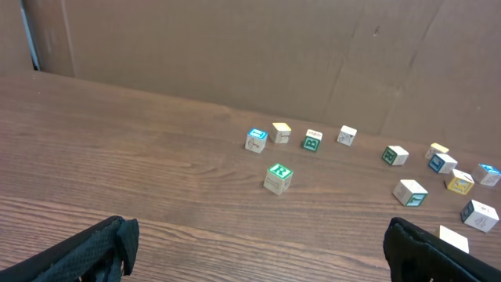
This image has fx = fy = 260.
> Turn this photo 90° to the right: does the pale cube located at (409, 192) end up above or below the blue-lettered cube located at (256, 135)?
below
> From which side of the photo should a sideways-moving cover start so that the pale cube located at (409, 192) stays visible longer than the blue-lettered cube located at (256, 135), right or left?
left
